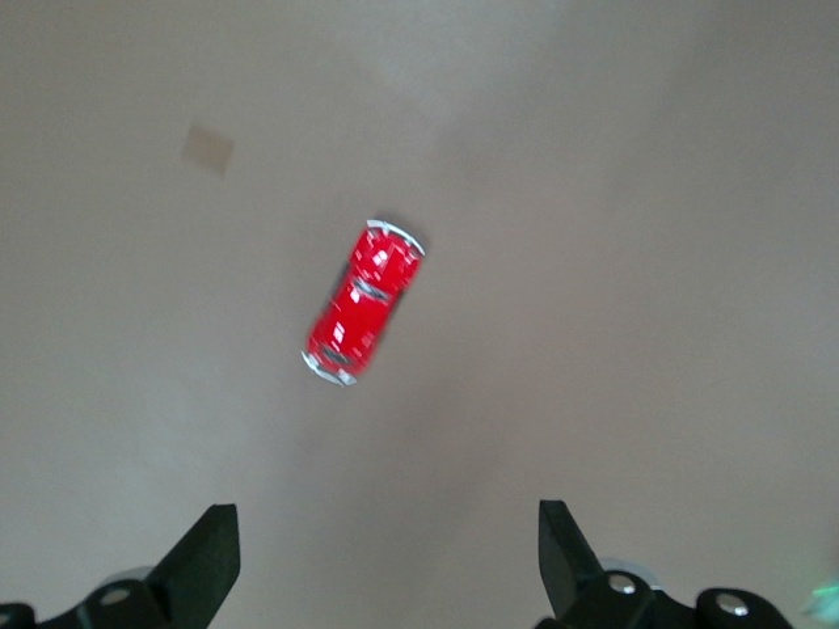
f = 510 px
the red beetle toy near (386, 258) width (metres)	0.04
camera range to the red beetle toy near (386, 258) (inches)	13
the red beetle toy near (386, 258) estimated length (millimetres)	121
